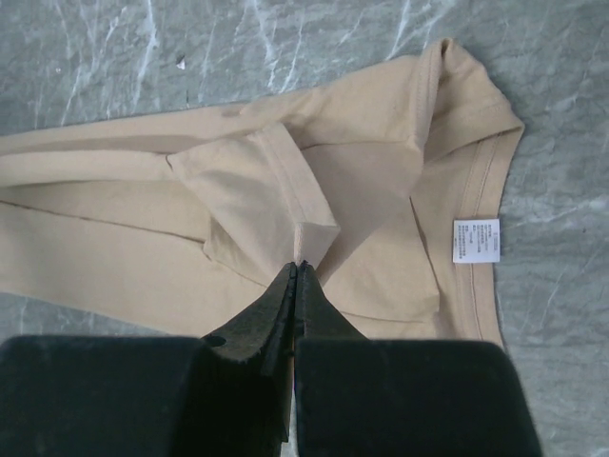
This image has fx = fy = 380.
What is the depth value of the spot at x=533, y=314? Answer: 26.2 cm
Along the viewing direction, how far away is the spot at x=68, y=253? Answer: 46.6 cm
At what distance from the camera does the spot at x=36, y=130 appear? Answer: 44.6 cm
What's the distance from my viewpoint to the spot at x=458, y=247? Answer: 27.3 cm
